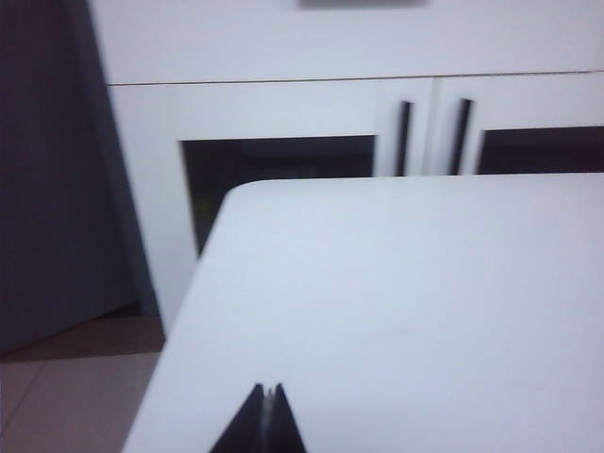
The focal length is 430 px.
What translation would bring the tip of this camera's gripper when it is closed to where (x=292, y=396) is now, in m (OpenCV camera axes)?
(-0.001, 0.061, 0.156)

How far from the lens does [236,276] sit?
36.0cm

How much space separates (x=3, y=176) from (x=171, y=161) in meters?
0.865

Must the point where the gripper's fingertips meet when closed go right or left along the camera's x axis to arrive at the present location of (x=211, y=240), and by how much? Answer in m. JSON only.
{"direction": "left", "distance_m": 0.086}

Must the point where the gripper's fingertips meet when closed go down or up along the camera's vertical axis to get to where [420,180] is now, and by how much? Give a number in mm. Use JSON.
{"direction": "up", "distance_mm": 97}

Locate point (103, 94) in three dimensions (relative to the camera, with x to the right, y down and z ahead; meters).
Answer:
(-0.547, -0.352, 1.140)

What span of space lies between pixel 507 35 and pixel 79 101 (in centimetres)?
105.9

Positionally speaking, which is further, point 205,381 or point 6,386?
point 6,386

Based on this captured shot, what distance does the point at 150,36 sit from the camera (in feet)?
1.626

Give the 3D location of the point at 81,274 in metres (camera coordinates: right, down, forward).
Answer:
(-0.733, 0.150, 1.382)

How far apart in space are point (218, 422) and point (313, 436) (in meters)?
0.053

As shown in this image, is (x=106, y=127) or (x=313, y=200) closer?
(x=313, y=200)

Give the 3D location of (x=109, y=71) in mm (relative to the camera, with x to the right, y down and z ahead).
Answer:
(-239, -186, 512)

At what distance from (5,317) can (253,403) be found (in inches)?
61.10

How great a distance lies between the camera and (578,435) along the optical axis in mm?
226

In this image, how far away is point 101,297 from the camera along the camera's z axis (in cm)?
145.6

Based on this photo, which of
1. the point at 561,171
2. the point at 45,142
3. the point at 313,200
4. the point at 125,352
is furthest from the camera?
the point at 125,352

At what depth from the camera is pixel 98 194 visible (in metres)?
1.292

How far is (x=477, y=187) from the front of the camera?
516 mm

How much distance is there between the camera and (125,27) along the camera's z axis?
49.0 centimetres

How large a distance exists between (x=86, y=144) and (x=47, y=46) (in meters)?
0.262

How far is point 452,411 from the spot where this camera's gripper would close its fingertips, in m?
0.183

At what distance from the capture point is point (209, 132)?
0.554 metres

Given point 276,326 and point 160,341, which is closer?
point 276,326

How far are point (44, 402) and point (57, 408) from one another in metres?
0.050

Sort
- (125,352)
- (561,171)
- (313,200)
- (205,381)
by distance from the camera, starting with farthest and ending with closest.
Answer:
(125,352)
(561,171)
(313,200)
(205,381)

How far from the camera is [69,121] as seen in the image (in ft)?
3.787
